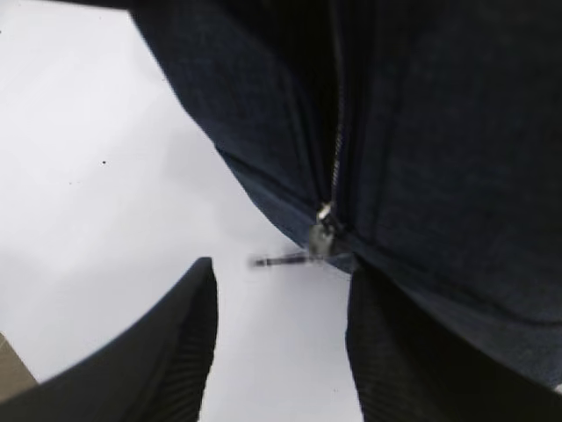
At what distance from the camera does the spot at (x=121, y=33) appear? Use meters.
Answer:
Roughly 0.314 meters.
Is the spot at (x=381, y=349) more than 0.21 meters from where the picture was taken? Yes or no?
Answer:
no
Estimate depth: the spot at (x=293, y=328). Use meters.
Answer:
The depth is 0.199 meters.
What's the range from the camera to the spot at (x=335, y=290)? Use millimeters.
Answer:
Roughly 200 millimeters from the viewpoint.
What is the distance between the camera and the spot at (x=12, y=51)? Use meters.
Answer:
Somewhere near 0.347 meters.
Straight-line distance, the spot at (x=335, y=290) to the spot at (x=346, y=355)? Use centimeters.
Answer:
Somewhere around 2.8 centimeters.
